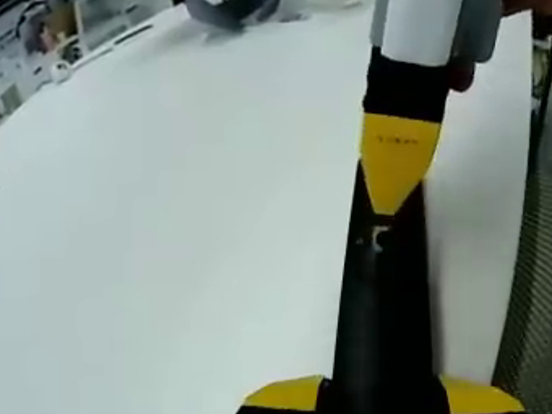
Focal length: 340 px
Query: What's the distance to the long black remote control located at (382, 309) from the camera position?
Result: 12.9 cm
Query: Which one is deeper in the image, the surface at (325, 86) or the white table located at (142, 244)?
Result: the surface at (325, 86)
Query: What's the z-distance of the surface at (176, 78) from the camera?
Result: 43.1 cm
Query: What distance separates the surface at (434, 374) from the camera?
Result: 11.7 cm
Query: How far is the surface at (189, 395) from me, looking through this camera?
Result: 14.1 cm
Query: In terms of depth, which comes first from the camera: the surface at (547, 163) or the surface at (458, 345)?
Result: the surface at (458, 345)
